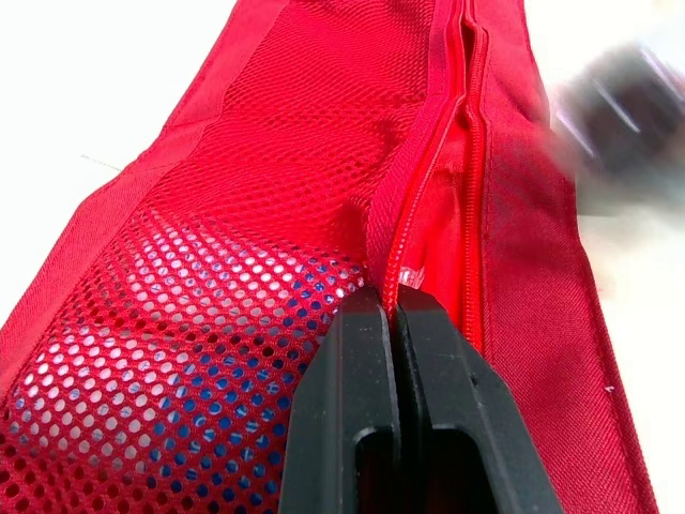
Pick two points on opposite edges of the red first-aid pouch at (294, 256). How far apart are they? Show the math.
Actual size ≈ 16.9 cm
Edge pixels: (49, 256), (584, 256)
Apparent size = 584 - 49 = 535 px
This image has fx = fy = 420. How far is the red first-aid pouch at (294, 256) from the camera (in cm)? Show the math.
Distance from the camera = focal length * actual size / apparent size = 420 * 16.9 / 535 = 13.3 cm
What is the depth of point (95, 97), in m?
0.24
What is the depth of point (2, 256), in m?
0.15
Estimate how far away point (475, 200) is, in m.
0.13
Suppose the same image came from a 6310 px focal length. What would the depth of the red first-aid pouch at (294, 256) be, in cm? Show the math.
Distance from the camera = focal length * actual size / apparent size = 6310 * 16.9 / 535 = 199.3 cm
